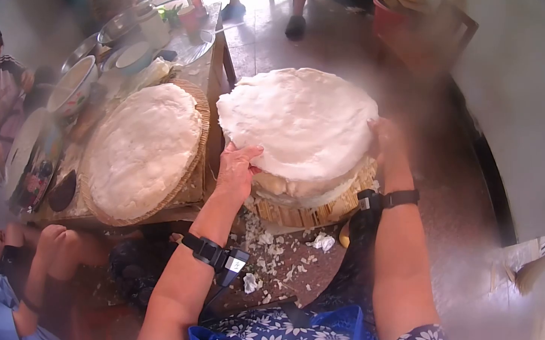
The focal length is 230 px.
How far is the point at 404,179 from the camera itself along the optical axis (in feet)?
1.18

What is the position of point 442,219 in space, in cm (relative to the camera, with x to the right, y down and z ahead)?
(73.6, 22.1, 78.9)

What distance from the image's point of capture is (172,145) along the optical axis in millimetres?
458

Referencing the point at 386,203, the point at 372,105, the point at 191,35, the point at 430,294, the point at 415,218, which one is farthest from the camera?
the point at 191,35

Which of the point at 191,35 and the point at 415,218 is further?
the point at 191,35

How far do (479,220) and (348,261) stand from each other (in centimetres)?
93.7

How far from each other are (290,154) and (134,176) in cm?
34.2

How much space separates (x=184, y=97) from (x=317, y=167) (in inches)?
13.77

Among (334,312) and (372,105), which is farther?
(372,105)

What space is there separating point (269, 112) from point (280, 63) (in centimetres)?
92.7

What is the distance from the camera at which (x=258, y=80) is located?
1.790ft

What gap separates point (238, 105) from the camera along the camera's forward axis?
466 mm

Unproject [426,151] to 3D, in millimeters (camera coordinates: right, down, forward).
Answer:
(713, -86, 894)

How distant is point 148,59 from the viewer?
59.5 cm

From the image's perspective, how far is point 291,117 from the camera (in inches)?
19.30

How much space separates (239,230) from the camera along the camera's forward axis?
0.85 meters

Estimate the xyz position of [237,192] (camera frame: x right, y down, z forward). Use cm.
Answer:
(-5.7, 3.7, 37.0)

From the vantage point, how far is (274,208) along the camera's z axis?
0.61 meters

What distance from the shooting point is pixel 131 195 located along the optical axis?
16.40 inches

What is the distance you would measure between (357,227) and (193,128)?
1.323 ft

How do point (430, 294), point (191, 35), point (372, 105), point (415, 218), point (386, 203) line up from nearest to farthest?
1. point (430, 294)
2. point (415, 218)
3. point (386, 203)
4. point (372, 105)
5. point (191, 35)

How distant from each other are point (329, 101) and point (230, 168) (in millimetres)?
315

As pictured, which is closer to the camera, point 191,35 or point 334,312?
point 334,312
